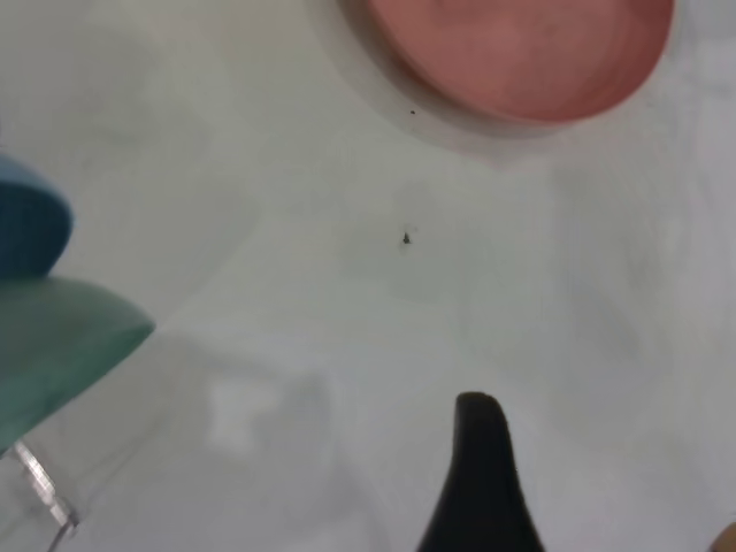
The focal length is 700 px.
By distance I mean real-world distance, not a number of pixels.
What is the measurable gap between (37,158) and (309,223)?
0.393 ft

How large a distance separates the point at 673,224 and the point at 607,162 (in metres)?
0.057

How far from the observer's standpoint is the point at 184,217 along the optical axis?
1.042 feet

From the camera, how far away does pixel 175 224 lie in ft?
1.036

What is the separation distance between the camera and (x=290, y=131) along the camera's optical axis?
0.341 meters

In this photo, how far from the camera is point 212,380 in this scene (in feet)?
1.026

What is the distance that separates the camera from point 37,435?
0.933 ft

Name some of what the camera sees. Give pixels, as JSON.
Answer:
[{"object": "rack wire", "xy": [40, 489]}]

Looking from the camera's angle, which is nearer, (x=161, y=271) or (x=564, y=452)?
(x=161, y=271)

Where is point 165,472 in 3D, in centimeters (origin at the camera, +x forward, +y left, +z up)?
(30.1, 8.9, -8.0)

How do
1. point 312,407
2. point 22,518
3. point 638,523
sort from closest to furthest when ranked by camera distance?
point 22,518
point 312,407
point 638,523

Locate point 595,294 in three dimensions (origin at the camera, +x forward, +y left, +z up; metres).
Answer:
(0.397, -0.123, -0.006)

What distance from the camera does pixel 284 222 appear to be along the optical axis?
1.098 feet

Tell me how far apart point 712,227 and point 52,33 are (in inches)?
14.82

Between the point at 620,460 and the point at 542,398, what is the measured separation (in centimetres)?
6.0

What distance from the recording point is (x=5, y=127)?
295 mm

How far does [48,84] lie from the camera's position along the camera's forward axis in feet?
0.995

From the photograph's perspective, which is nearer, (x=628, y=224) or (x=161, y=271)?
(x=161, y=271)
